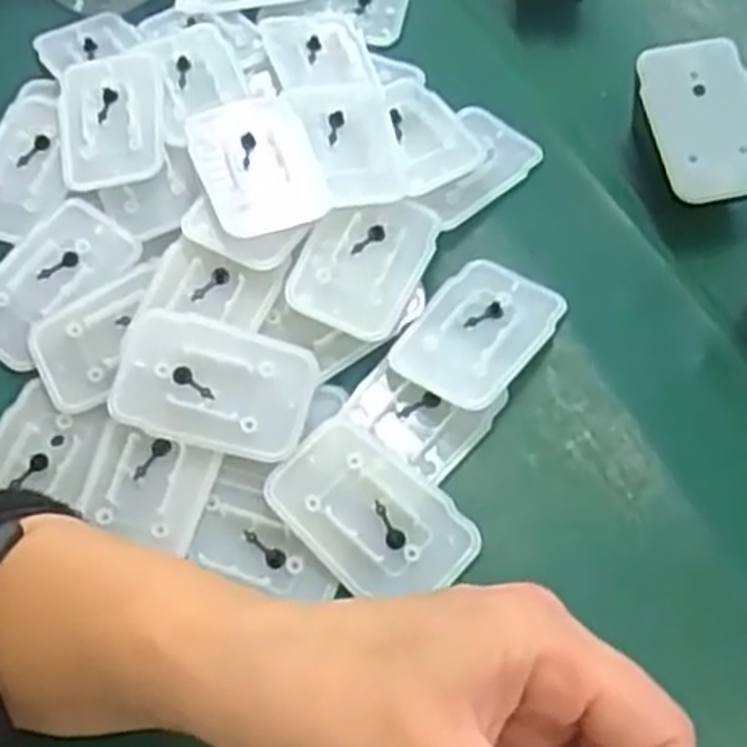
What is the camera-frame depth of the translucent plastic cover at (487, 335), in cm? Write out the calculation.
Edge pixels: (524, 276), (430, 393)
True size parallel to the image plane ≈ 5.6 cm
Size in pixels = √((524 - 430)² + (393 - 276)²) = 150 px
Focal length ≈ 980 px
Depth = focal length × true size / size in pixels = 980 × 5.6 / 150 = 36.6 cm
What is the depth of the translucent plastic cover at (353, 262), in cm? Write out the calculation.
Edge pixels: (407, 200), (342, 333)
True size parallel to the image plane ≈ 5.6 cm
Size in pixels = √((407 - 342)² + (333 - 200)²) = 148 px
Depth = focal length × true size / size in pixels = 980 × 5.6 / 148 = 37.1 cm
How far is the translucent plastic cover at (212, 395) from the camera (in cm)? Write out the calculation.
Edge pixels: (119, 360), (309, 411)
True size parallel to the image plane ≈ 7.0 cm
Size in pixels = √((309 - 119)² + (411 - 360)²) = 197 px
Depth = focal length × true size / size in pixels = 980 × 7.0 / 197 = 34.8 cm
